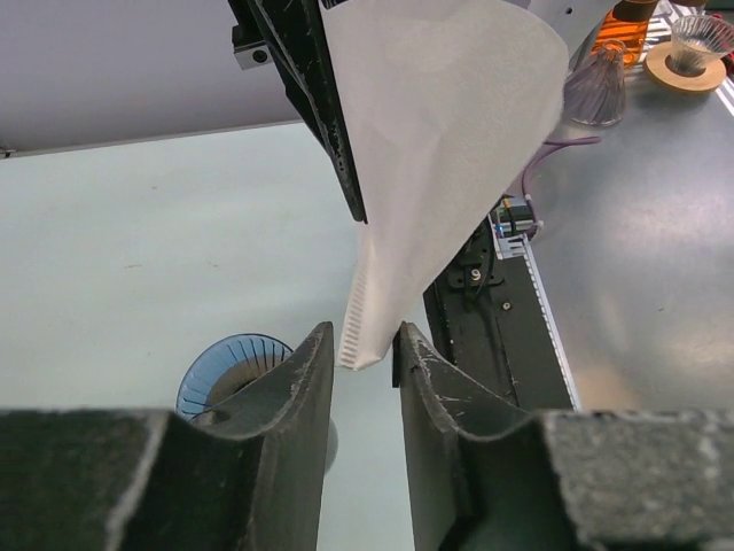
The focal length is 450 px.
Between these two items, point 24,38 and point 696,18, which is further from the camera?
point 696,18

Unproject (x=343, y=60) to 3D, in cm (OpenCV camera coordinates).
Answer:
(-0.8, -6.5, 13.2)

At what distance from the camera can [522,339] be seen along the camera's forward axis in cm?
53.0

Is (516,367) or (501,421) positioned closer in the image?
(501,421)

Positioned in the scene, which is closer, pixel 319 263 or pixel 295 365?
pixel 295 365

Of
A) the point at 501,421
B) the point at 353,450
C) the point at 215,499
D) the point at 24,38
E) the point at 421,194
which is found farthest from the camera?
the point at 24,38

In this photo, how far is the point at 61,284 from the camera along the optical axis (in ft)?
2.001

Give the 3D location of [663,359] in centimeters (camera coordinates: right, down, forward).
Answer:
(33.9, 9.4, 51.4)

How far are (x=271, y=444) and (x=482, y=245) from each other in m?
0.562

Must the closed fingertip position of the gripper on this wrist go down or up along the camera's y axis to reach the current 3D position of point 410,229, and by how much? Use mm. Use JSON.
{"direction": "up", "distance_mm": 32}

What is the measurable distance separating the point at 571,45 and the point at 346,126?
357 millimetres

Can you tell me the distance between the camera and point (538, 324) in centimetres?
53.8

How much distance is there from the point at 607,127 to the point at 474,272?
35.4 centimetres

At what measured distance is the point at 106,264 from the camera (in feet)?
2.041

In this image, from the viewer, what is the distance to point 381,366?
20.85 inches

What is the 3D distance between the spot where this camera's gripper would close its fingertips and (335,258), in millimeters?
461

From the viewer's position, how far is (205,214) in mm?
657

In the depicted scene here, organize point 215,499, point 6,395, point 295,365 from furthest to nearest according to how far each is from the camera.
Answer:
point 6,395, point 295,365, point 215,499

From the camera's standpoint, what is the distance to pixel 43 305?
1.951ft

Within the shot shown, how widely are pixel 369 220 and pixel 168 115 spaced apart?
0.776 meters

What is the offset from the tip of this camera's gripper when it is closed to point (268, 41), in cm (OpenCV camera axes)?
(-3.6, -10.6, 1.7)

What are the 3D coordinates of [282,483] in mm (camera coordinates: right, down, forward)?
(-13, 29, 63)

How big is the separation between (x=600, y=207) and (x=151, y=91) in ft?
2.376

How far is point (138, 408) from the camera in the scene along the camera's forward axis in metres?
0.518

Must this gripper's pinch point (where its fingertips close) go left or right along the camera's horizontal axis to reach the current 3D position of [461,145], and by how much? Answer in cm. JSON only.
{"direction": "right", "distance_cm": 2.7}

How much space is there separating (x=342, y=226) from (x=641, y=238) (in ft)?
1.330

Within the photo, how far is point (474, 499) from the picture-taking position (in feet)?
0.186
